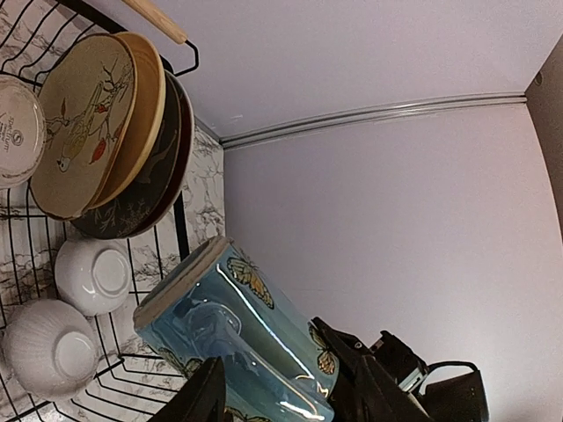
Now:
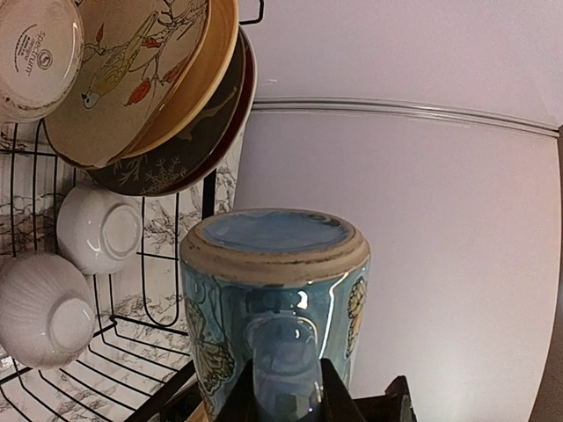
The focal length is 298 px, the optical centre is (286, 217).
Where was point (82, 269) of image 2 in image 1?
[83, 311]
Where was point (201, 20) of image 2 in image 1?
[131, 82]
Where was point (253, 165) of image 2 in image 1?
[239, 199]
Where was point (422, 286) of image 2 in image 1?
[424, 280]
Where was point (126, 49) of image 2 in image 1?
[84, 117]
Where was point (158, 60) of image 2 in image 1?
[108, 121]
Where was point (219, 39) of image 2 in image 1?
[150, 94]
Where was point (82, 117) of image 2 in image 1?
[59, 179]
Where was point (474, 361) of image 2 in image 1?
[495, 344]
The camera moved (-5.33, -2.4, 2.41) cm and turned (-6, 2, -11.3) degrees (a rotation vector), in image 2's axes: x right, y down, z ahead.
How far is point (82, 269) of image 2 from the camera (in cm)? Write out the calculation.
Match in image 1: (83, 311)
Lens distortion: too large to triangulate
Depth by eye ≈ 25.9 cm
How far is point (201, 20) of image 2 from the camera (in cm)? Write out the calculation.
Match in image 1: (131, 82)
Lens distortion: too large to triangulate
Depth by eye ≈ 17.2 cm
